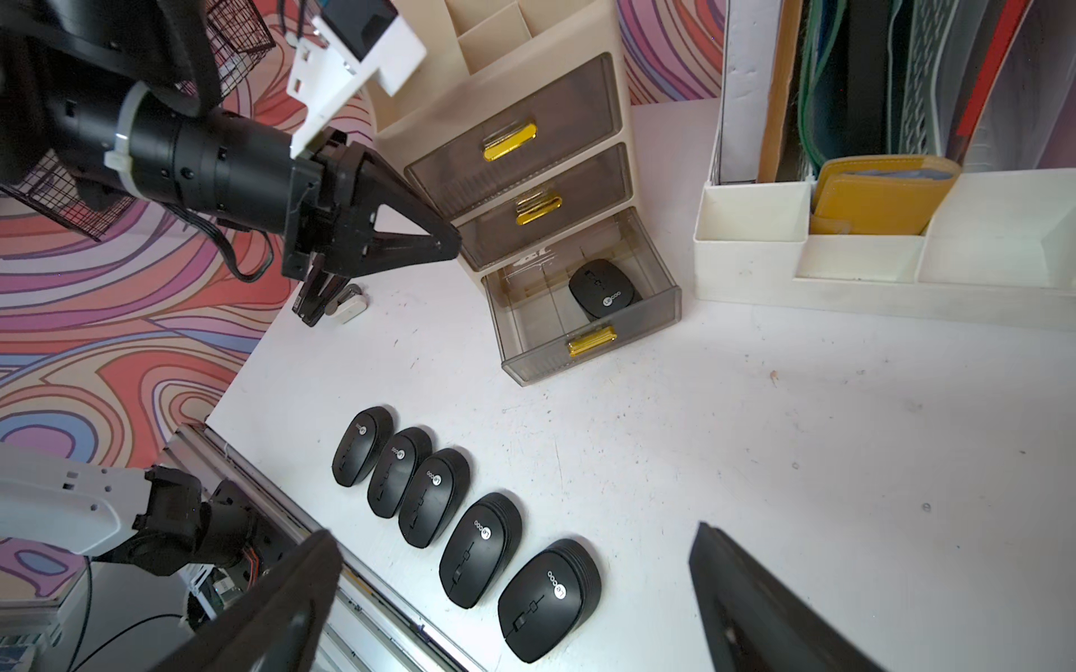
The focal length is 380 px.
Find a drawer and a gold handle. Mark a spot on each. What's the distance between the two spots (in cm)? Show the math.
Drawer: pixel (565, 117), depth ≈ 33.0 cm
Gold handle: pixel (584, 344), depth ≈ 39.8 cm
Gap across the image ≈ 18.8 cm
Depth gap = 39.8 - 33.0 = 6.8 cm
Total distance = sqrt(gap across the image^2 + depth gap^2) = sqrt(18.8^2 + 6.8^2) = 20.0 cm
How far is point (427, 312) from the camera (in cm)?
56.8
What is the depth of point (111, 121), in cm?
18.7
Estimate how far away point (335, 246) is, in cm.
24.3
